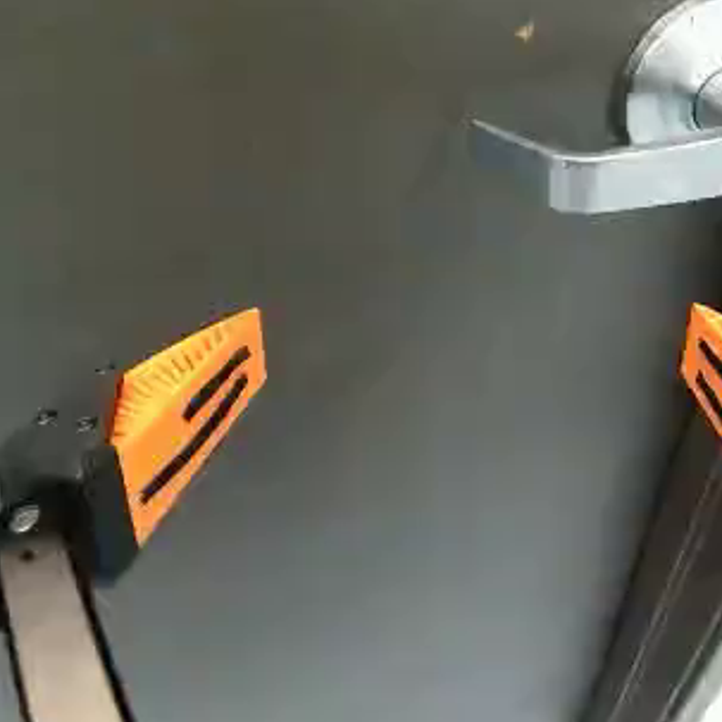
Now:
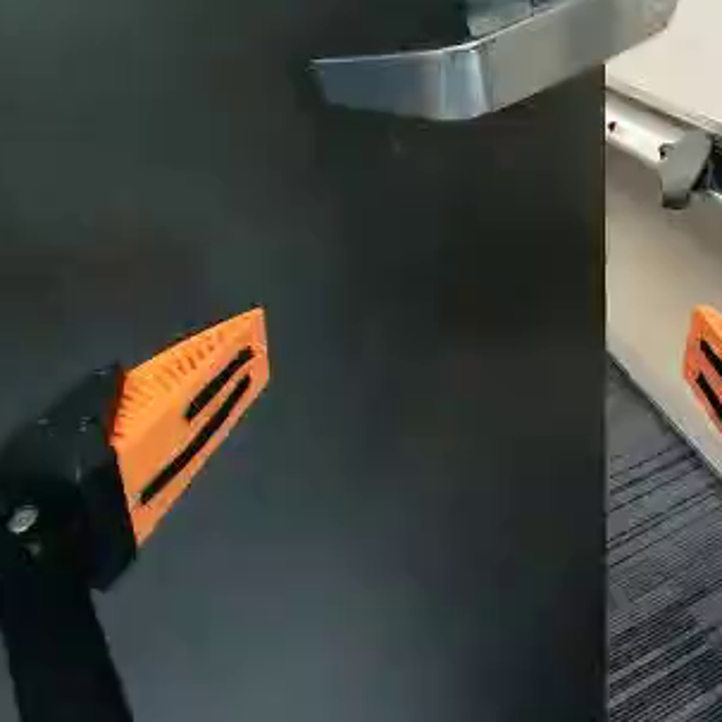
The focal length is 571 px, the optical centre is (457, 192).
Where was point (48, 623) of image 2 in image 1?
on the gripper
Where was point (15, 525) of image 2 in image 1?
on the gripper
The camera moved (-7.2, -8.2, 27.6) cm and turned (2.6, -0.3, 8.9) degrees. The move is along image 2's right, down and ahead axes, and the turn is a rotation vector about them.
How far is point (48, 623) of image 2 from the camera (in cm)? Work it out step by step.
Same point in image 1: it moves with the camera, so can't triangulate
Depth by eye ≈ 8.8 cm
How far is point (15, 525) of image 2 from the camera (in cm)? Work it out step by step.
Same point in image 1: it moves with the camera, so can't triangulate
Depth by eye ≈ 10.0 cm
